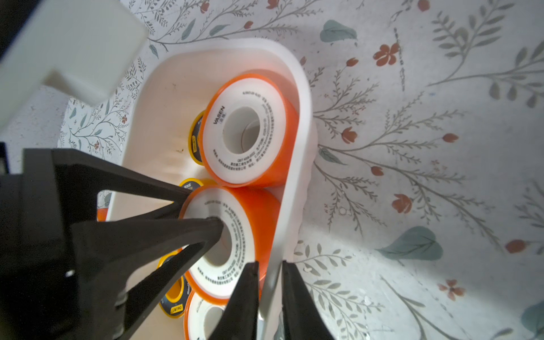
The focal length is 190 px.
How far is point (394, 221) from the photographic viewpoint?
4.99 inches

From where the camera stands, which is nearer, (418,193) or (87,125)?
(418,193)

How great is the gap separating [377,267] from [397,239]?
22 mm

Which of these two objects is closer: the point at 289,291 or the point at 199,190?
the point at 289,291

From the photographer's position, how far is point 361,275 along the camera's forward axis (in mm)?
132

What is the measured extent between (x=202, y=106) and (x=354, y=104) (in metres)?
0.143

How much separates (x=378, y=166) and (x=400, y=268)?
6.3 centimetres

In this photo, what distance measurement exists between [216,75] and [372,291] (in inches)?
7.47

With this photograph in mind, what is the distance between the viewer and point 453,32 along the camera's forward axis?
12.4 centimetres

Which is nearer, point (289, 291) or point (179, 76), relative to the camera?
point (289, 291)

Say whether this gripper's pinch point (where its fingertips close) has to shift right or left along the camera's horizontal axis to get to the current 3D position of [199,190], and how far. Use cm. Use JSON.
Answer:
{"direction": "left", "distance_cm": 5.2}

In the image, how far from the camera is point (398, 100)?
134 mm

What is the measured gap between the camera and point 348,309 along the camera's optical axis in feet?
0.436

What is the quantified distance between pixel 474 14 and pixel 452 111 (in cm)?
5.9

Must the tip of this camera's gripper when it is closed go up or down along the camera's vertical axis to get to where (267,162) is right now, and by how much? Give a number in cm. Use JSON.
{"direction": "up", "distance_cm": 5.3}

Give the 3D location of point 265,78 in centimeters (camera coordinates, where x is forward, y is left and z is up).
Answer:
(12.5, 0.3, 5.4)

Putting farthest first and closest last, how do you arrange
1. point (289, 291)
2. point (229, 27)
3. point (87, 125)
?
point (87, 125) → point (229, 27) → point (289, 291)

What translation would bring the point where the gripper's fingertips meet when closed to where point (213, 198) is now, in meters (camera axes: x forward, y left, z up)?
(0.036, 0.039, 0.030)

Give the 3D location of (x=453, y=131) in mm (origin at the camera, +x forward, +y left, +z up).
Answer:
(118, -115, 20)

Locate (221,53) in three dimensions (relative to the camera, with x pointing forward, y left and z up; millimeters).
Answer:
(136, 34, 75)

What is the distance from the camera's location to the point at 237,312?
0.211 ft

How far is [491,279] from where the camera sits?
10.4 cm

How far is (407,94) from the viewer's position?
0.431 feet

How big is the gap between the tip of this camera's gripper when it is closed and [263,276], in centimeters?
3.1

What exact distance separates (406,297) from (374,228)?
41mm

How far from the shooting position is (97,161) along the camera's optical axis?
107mm

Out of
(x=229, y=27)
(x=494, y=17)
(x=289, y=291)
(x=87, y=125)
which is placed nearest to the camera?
(x=289, y=291)
